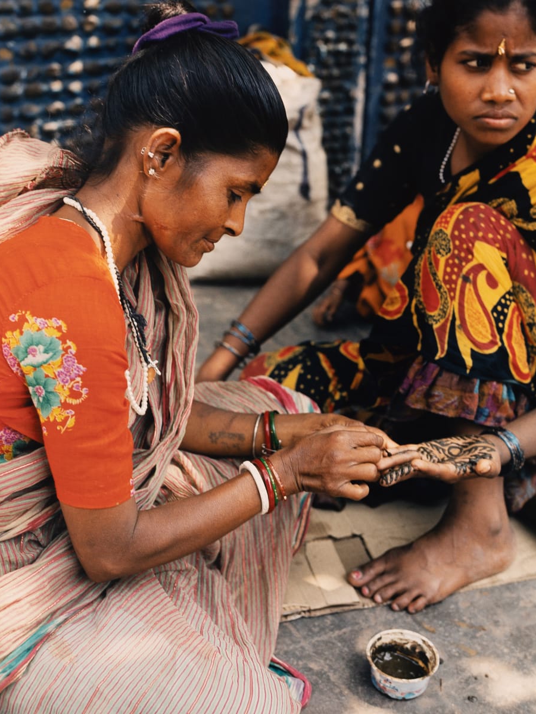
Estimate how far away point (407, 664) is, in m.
2.014
